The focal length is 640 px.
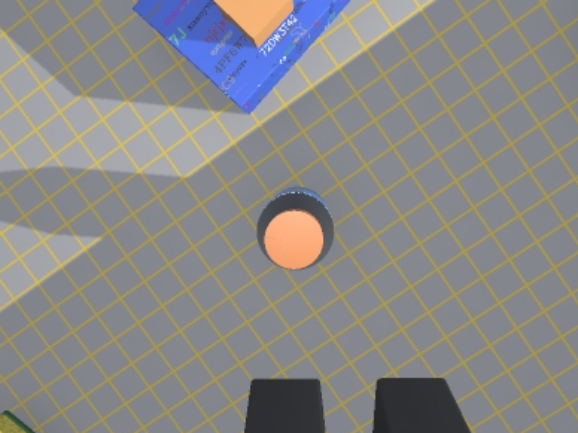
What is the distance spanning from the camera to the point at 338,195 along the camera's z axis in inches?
17.37

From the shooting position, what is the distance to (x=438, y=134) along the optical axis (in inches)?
17.15

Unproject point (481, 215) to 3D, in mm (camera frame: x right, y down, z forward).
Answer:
(131, -1, 440)

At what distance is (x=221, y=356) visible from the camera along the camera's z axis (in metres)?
0.454

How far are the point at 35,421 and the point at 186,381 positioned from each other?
119 millimetres

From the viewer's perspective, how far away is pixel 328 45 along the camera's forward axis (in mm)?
432

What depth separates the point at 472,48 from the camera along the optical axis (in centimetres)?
43.0

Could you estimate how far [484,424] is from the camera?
0.453m

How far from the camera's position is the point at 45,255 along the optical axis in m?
0.451

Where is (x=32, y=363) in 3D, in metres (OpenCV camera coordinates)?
(-0.188, 0.108, 0.459)

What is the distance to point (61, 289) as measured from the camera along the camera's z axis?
45.3cm
